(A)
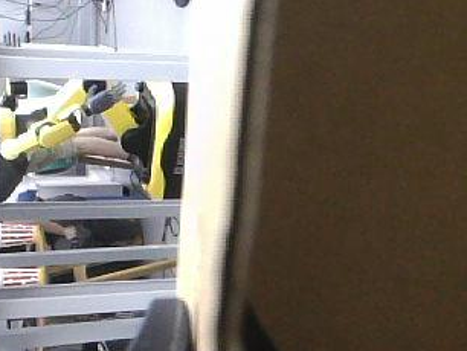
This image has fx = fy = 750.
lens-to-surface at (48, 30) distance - 4.75 metres
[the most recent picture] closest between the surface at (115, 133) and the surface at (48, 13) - The surface at (115, 133)
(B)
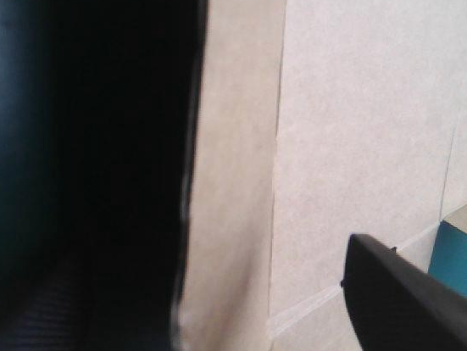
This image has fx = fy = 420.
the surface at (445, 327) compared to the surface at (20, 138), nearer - The surface at (445, 327)
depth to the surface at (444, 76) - 0.27 metres
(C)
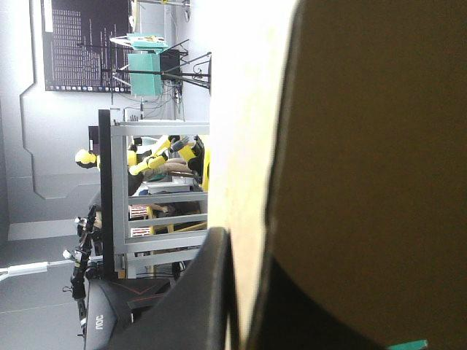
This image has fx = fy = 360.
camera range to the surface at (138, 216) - 2.74 metres
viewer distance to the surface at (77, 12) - 4.44 metres
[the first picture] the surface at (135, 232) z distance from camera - 3.09 metres
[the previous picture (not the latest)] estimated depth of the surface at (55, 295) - 0.09 metres
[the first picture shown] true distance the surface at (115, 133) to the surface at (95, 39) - 1.73 metres
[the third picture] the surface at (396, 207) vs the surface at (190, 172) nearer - The surface at (396, 207)
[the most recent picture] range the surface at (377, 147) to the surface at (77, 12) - 5.07 metres
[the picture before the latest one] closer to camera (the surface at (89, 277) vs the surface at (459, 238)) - The surface at (89, 277)
